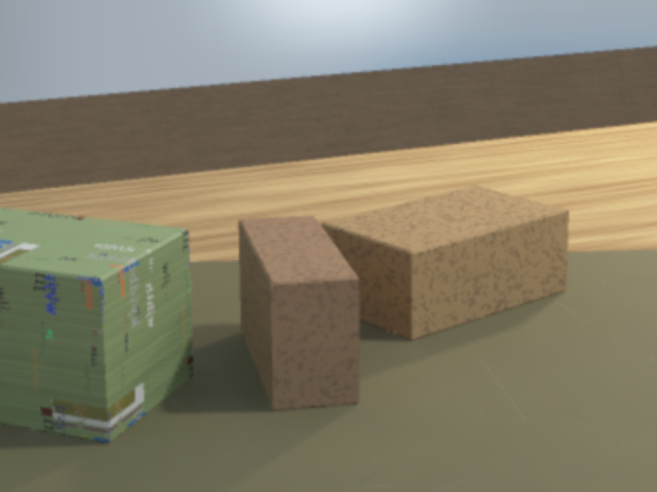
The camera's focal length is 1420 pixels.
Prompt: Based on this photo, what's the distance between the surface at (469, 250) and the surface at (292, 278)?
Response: 4 inches

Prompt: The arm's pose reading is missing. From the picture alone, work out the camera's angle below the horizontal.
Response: 17 deg

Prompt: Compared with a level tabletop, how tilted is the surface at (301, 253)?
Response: 0 deg

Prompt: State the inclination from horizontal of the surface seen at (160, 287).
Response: 90 deg

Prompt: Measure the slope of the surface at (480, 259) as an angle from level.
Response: 90 deg

